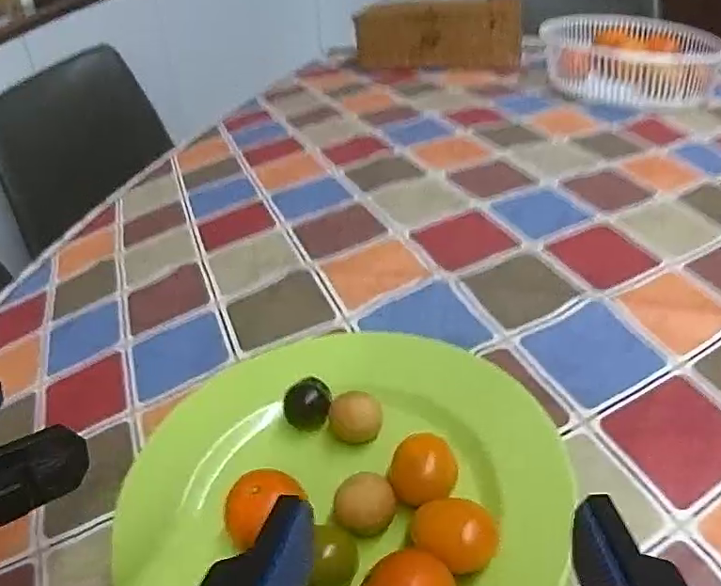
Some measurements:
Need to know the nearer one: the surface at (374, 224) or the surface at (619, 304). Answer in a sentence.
I'd say the surface at (619, 304).
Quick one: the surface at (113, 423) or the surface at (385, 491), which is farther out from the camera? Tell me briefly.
The surface at (113, 423), I'd say.
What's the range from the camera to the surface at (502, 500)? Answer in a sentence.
That's 23.7 cm.
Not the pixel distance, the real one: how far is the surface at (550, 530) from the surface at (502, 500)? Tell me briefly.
About 2.9 cm apart.
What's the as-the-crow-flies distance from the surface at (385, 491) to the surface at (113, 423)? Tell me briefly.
Somewhere around 19.4 cm.
